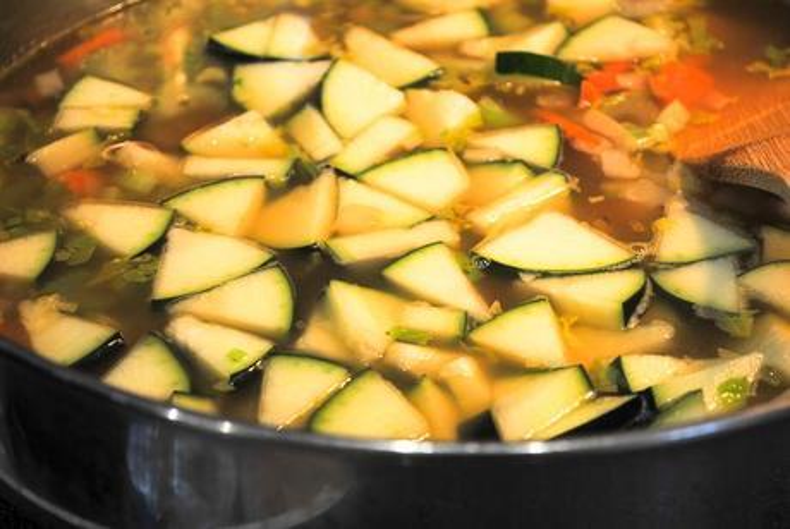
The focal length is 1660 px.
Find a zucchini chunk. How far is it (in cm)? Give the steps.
Location: (555, 248)
Edges: (480, 244), (632, 251)
Size in pixels = √((632 − 480)² + (251 − 244)²) = 152 px
Actual size ≈ 4.3 cm
Depth = focal length × actual size / size in pixels = 1660 × 4.3 / 152 = 47.0 cm
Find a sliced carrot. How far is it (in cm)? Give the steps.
Location: (91, 47)
Edges: (59, 64), (122, 31)
Size in pixels = √((122 − 59)² + (64 − 31)²) = 71 px
Actual size ≈ 2.5 cm
Depth = focal length × actual size / size in pixels = 1660 × 2.5 / 71 = 58.5 cm
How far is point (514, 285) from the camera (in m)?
0.457
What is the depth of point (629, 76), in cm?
54.2
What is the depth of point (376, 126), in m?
0.513
